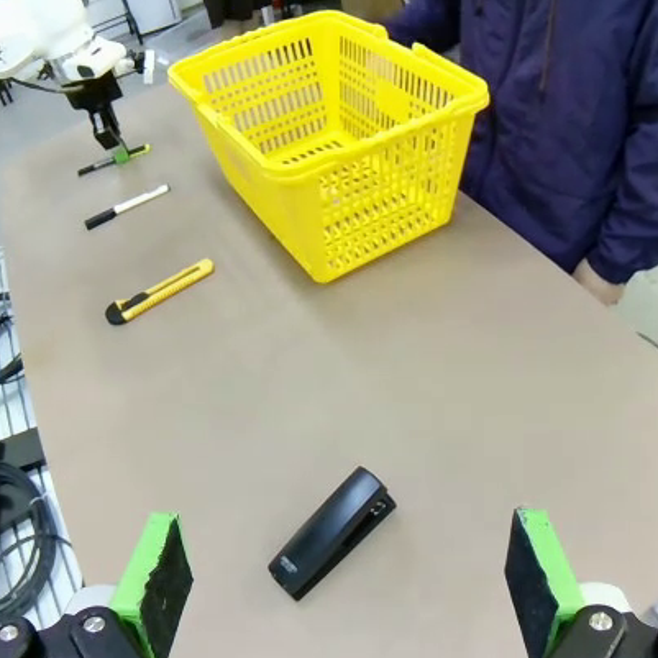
Query: Let me know the depth of the yellow basket at pixel (337, 128).
Result: approximately 33.7in
Query: The black stapler at pixel (360, 504) — depth?
Result: approximately 17.8in
Query: The black stapler at pixel (360, 504) — real length?
Result: approximately 4.4in
